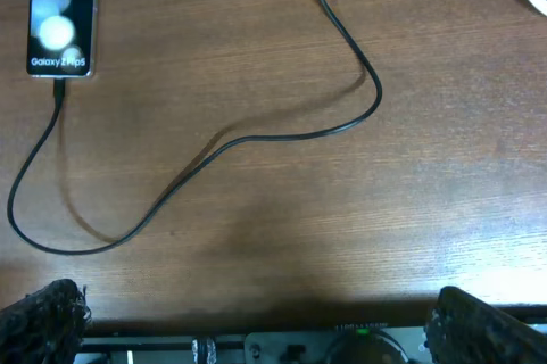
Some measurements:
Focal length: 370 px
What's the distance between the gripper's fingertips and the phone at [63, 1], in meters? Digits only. 0.389
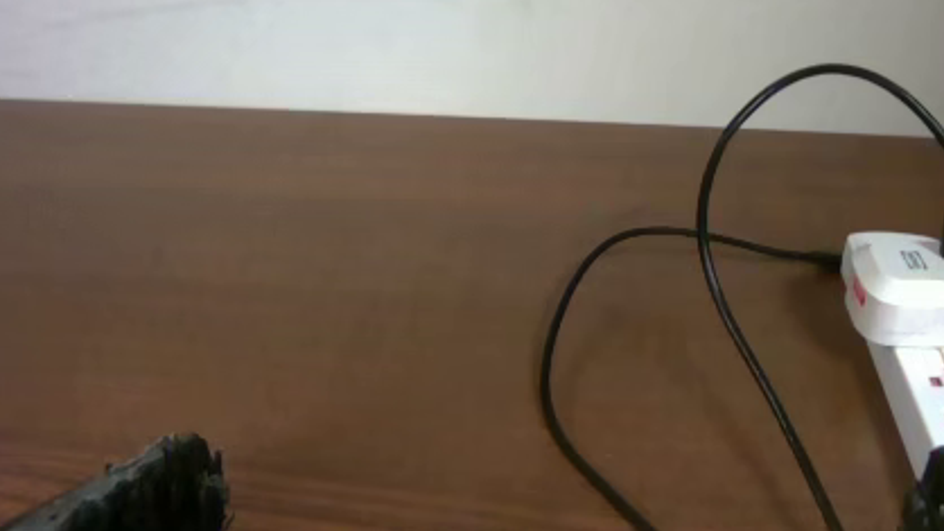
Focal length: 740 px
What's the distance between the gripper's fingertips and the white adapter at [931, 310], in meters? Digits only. 0.285
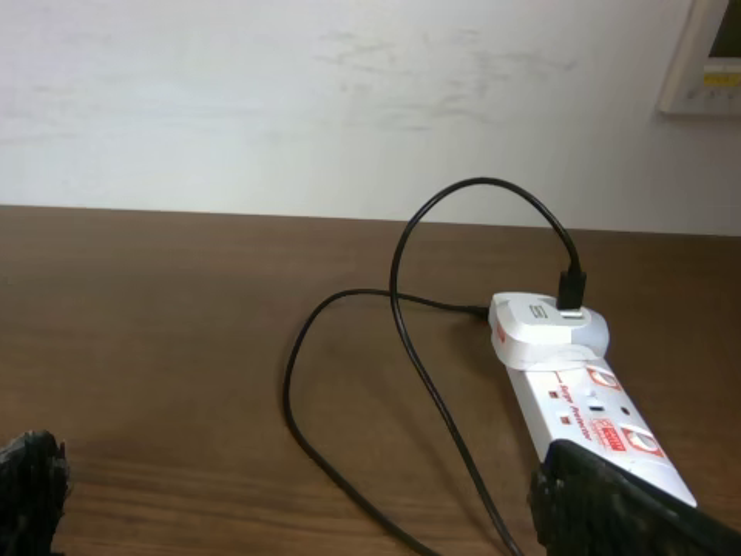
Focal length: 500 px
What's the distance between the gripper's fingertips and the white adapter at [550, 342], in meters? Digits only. 0.285
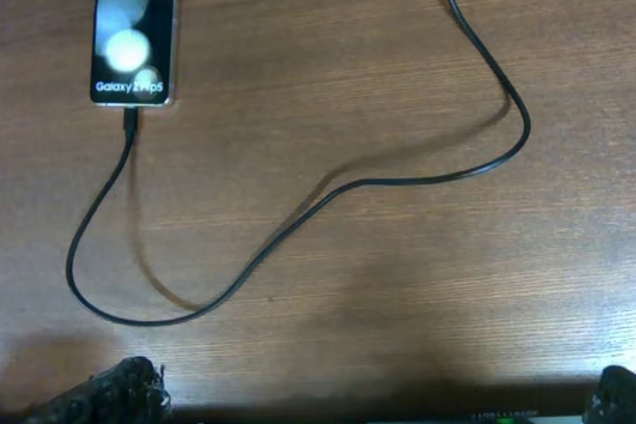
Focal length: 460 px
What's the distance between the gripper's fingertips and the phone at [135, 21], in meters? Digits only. 0.385
